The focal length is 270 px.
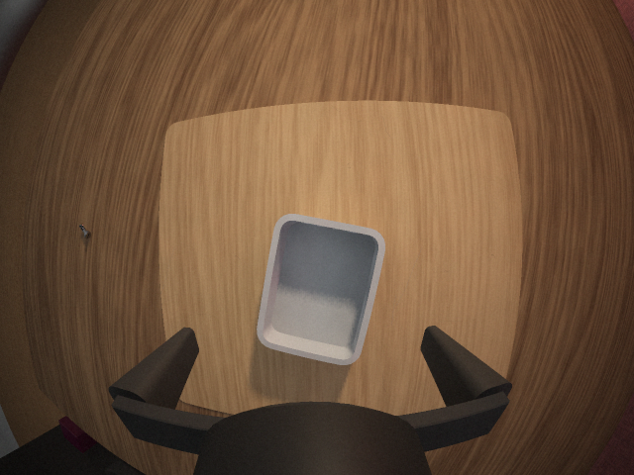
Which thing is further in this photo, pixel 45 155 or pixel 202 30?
pixel 45 155

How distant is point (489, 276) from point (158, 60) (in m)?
0.405

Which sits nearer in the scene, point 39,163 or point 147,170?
point 147,170

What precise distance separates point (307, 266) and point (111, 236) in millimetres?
219

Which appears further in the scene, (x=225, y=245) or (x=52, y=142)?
(x=52, y=142)

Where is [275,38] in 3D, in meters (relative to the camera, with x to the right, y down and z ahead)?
(-0.040, -0.195, 0.214)

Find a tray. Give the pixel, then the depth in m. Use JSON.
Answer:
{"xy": [320, 288], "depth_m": 0.203}

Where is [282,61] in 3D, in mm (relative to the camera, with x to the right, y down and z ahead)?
(-31, -162, 213)

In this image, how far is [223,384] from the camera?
0.711 feet

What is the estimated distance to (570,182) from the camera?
0.179 metres

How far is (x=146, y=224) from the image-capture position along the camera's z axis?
0.229 m

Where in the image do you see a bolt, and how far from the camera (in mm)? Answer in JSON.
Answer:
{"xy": [86, 232], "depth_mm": 233}

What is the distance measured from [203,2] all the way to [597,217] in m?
0.514

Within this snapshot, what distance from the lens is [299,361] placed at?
0.208 metres

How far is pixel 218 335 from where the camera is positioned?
217mm

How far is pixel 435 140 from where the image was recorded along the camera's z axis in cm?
19.5

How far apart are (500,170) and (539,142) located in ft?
0.205

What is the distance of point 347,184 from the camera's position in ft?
0.669

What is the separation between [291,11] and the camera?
212mm
